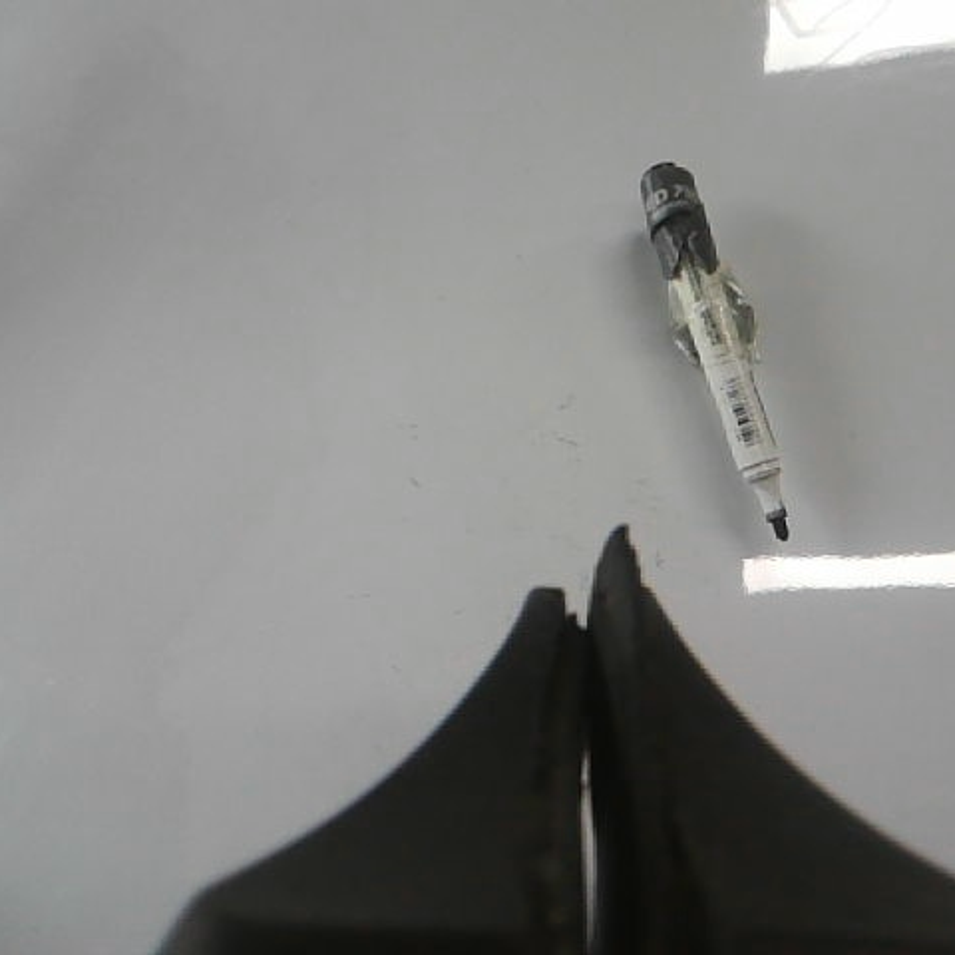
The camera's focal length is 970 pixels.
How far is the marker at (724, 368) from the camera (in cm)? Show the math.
Physical size ≈ 12.6 cm
Opposite edges: (673, 164), (762, 515)
Size in the image = √((762 − 673)² + (515 − 164)²) = 362 px
Depth = focal length × physical size ÷ size in the image = 970 × 12.6 ÷ 362 = 33.8 cm
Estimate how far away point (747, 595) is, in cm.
33.6
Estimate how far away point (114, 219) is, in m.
0.39
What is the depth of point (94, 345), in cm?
37.5
